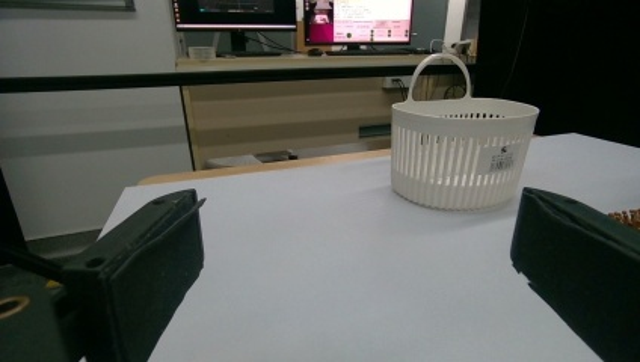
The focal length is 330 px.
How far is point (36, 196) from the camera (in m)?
1.281
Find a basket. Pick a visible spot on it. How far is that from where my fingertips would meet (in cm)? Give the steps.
Where the fingertips would meet: at (348, 202), depth ≈ 11.4 cm
Basket: at (462, 151), depth ≈ 32.0 cm
Ahead = object depth - fingertip depth = 32.0 - 11.4 = 20.6 cm
Right of the fingertips ≈ 12.9 cm
Down from the fingertips ≈ -3.6 cm
Distance = √(ahead² + right² + down²) = √(20.6² + 12.9² + (-3.6)²) = 24.6 cm
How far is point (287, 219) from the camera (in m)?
0.337
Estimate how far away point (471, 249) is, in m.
0.282
